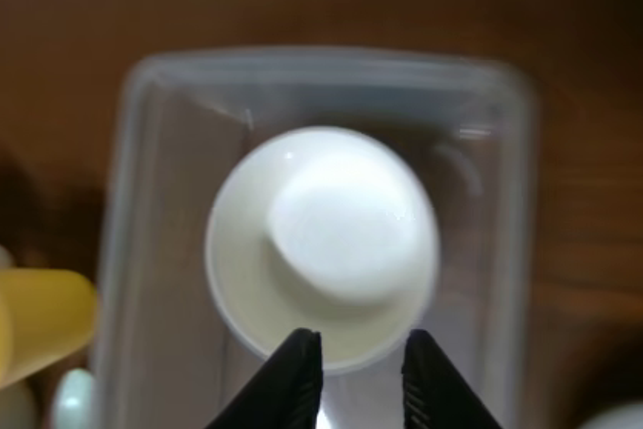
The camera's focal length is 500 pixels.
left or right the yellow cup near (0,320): left
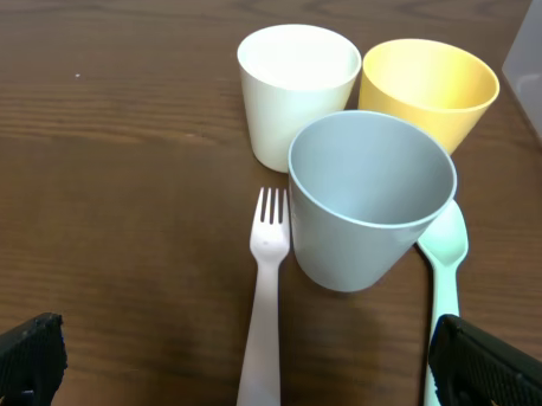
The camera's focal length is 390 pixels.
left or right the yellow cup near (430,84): right
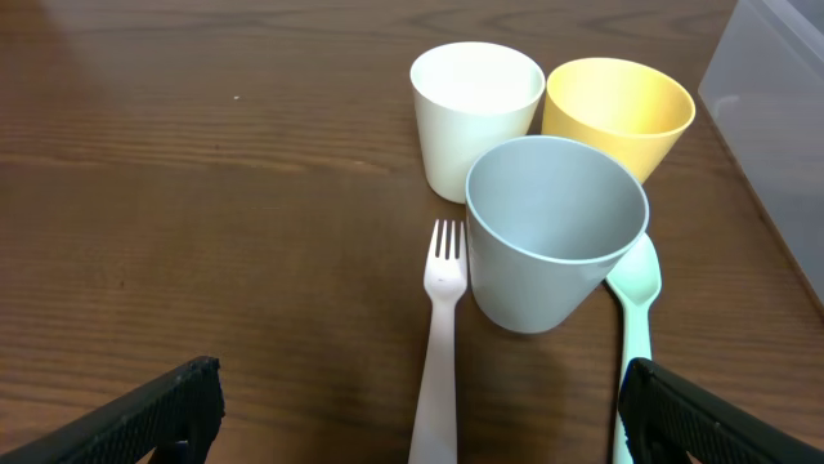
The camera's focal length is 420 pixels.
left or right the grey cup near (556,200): right
